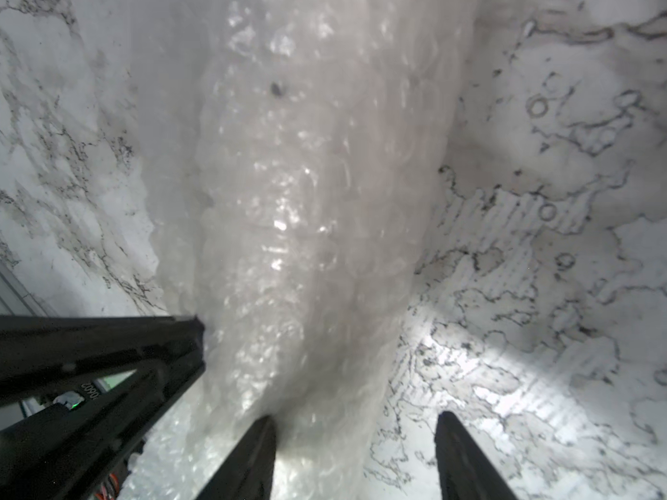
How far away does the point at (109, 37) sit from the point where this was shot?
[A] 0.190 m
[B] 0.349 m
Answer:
A
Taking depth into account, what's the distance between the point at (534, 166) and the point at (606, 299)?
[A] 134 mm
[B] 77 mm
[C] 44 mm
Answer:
C
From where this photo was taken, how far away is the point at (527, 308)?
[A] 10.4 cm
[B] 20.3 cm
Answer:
A
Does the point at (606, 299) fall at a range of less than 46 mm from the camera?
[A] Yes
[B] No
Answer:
B
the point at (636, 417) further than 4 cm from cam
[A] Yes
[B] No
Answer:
A
